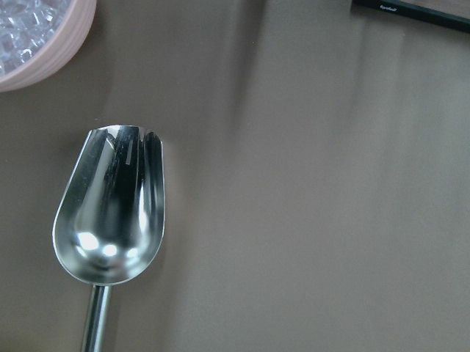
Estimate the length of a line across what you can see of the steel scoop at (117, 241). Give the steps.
Actual size ~ 9.5 cm
Edges: (55, 218), (155, 256)
Size in the image = sqrt((155 - 55)**2 + (256 - 218)**2) = 107 px
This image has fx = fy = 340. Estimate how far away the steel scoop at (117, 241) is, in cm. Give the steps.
Depth = focal length * actual size / size in the image = 340 * 9.5 / 107 = 30.2 cm
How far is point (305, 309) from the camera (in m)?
0.34
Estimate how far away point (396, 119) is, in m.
0.33
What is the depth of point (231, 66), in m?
0.33
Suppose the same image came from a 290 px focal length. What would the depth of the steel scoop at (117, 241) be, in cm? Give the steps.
Depth = focal length * actual size / size in the image = 290 * 9.5 / 107 = 25.7 cm
